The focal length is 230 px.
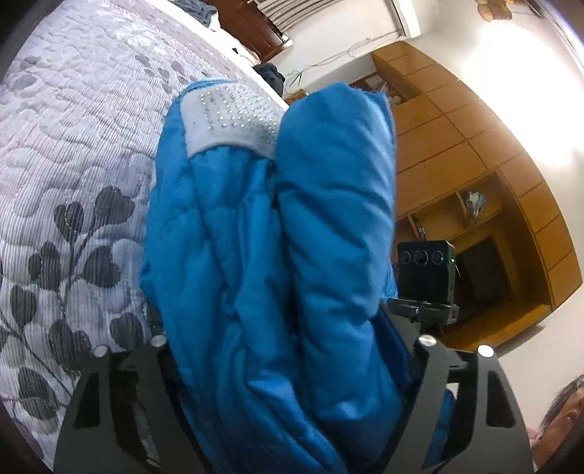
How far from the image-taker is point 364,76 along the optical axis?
8.892ft

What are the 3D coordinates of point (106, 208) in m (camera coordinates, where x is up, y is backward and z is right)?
(0.018, -0.090, -0.101)

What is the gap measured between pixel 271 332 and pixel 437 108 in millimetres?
2566

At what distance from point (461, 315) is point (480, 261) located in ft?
2.388

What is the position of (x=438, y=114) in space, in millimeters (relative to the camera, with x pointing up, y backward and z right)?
(1270, -1630, 1443)

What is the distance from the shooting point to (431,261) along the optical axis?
216 mm

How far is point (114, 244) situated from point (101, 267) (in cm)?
1.5

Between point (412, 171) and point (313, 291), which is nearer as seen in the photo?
point (313, 291)

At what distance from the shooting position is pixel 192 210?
0.072 m

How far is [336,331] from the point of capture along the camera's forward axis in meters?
0.061

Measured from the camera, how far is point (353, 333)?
0.061 m

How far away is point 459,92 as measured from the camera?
151.6 cm

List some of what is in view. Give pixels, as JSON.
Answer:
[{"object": "blue quilted jacket", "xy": [270, 233]}]

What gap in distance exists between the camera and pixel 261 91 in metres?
0.460

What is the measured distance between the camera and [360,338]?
61 millimetres

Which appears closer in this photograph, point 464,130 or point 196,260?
point 196,260

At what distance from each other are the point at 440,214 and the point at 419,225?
0.807 ft

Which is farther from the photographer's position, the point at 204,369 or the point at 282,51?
the point at 282,51
